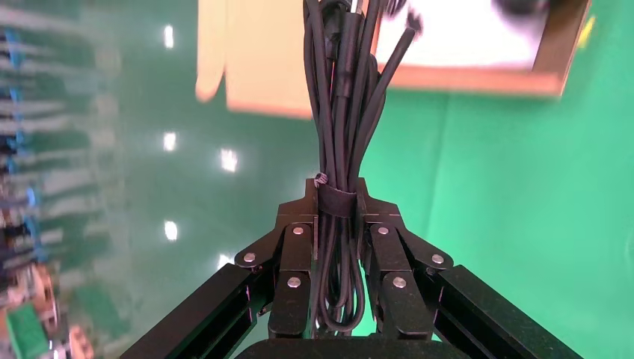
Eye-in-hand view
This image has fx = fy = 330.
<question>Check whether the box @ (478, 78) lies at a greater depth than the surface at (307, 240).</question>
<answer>yes</answer>
